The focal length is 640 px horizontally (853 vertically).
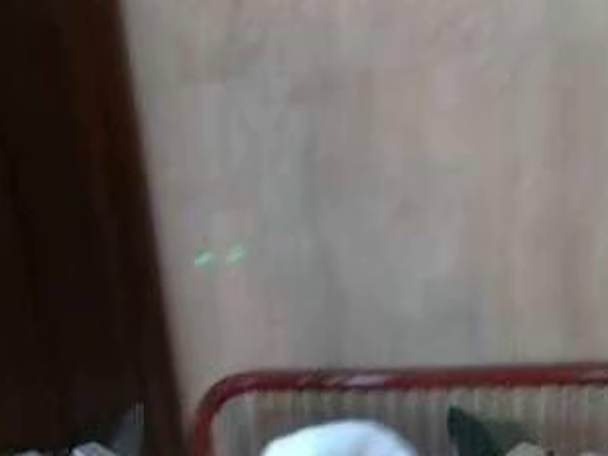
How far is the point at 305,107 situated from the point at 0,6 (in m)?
0.331

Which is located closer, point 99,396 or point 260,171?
point 260,171

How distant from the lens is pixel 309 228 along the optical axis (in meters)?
0.553

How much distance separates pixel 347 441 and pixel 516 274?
184 mm

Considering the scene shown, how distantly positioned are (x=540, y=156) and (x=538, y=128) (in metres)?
0.017

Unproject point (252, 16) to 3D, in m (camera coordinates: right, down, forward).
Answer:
(-0.040, -0.125, 0.504)

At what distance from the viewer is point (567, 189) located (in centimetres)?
52.3

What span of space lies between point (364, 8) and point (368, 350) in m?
0.227

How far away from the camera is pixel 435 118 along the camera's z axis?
0.516m

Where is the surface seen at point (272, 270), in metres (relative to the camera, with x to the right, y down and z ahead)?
(-0.028, 0.028, 0.569)

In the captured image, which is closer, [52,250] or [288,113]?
[288,113]

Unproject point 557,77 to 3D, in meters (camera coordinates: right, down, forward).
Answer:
(0.193, -0.086, 0.499)

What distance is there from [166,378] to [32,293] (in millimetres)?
229

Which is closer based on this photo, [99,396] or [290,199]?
[290,199]

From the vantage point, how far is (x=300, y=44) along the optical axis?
0.507 meters

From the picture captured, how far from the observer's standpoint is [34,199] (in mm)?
686

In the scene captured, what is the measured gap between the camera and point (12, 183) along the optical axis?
0.681m

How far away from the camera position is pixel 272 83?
20.42 inches

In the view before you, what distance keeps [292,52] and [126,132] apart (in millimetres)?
145

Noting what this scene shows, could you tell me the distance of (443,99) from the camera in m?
0.511

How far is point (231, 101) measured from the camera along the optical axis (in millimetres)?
525
